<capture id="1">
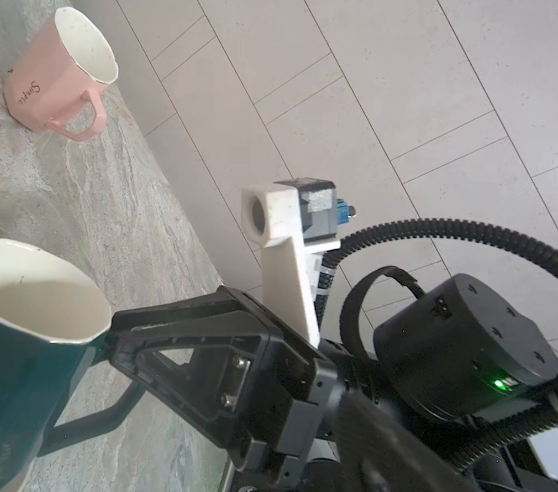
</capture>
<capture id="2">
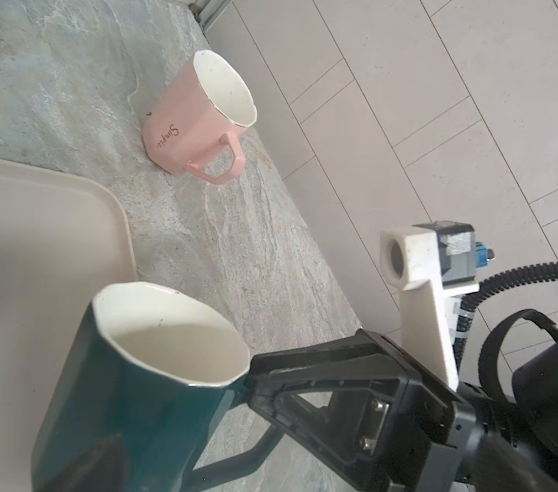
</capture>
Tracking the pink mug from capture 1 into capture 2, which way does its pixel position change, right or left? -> right
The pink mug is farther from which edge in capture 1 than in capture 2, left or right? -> right
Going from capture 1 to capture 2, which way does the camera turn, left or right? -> left
